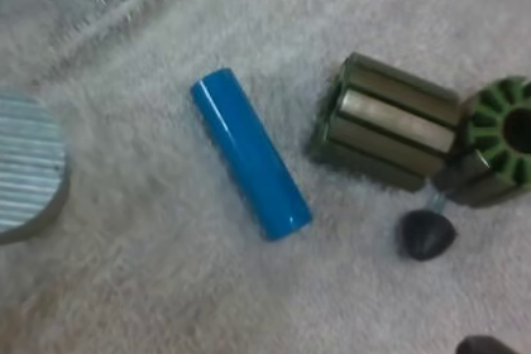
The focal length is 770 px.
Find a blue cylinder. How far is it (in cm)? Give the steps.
Pixel: (252, 154)
Edge pixels: (206, 76), (292, 231)
Apparent size = √((292 - 206)² + (231 - 76)²) = 177 px
Actual size ≈ 6.4 cm
Depth = focal length × actual size / apparent size = 770 × 6.4 / 177 = 27.8 cm
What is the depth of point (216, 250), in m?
0.28
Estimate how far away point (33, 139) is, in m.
0.25
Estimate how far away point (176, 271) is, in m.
0.28
